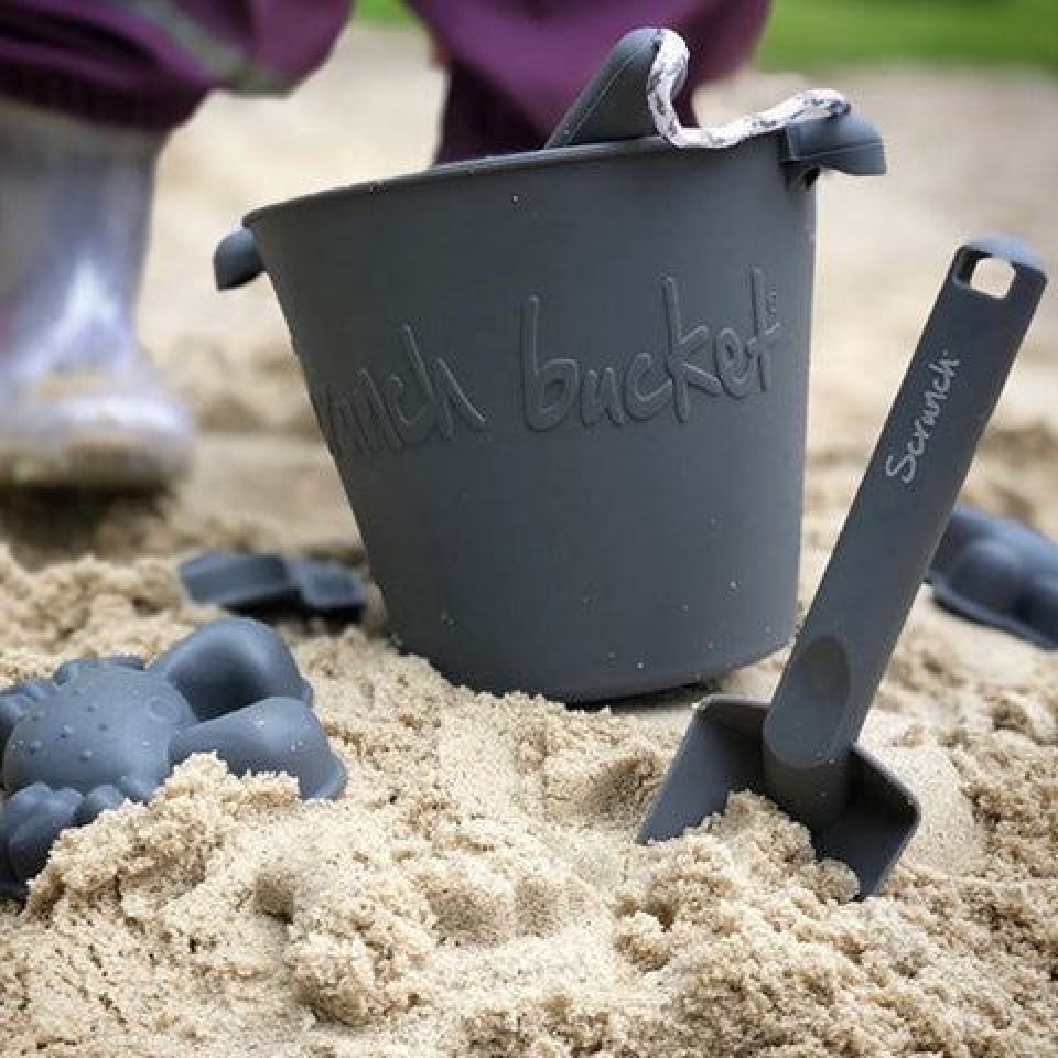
the sand mold toy located at (274, 585) camera distance: 90 centimetres
point-to-point distance the bucket rim located at (499, 166)–the spade blade located at (741, 768): 19 centimetres
the surface at (252, 1) depth from viewpoint: 94 centimetres
the grey spade located at (865, 600) camera depth: 66 centimetres
